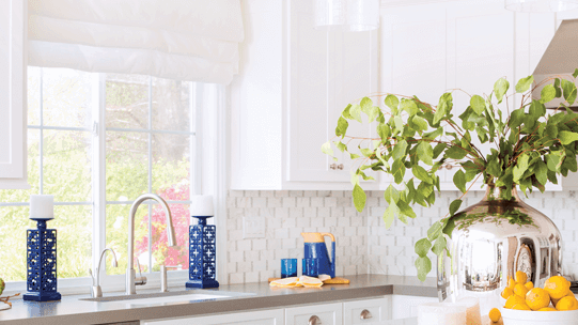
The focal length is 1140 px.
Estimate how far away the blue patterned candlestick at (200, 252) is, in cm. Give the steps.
Endpoints: (202, 215), (202, 289)
Physical span ≈ 35.6 cm
Span in the image = 289 - 215 = 74 px
Distance from the camera = focal length * physical span / span in the image = 1140 * 35.6 / 74 = 548.4 cm
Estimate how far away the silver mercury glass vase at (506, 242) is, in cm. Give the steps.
Endpoints: (437, 259), (561, 259)
Physical span ≈ 34.1 cm
Span in the image = 561 - 437 = 124 px
Distance from the camera = focal length * physical span / span in the image = 1140 * 34.1 / 124 = 313.5 cm
